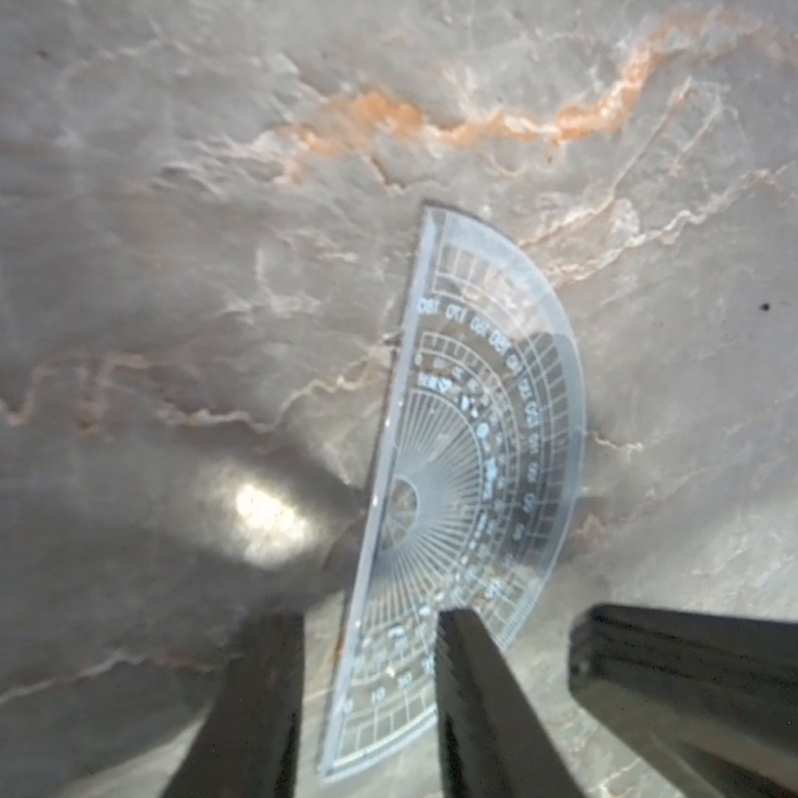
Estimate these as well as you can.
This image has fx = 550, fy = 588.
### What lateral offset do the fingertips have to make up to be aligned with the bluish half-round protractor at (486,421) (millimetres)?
Maybe 26 millimetres right.

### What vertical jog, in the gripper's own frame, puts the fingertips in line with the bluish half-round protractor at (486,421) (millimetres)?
Move the gripper 22 millimetres up.

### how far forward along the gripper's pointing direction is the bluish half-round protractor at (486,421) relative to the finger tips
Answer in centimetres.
Looks like 2.9 centimetres.

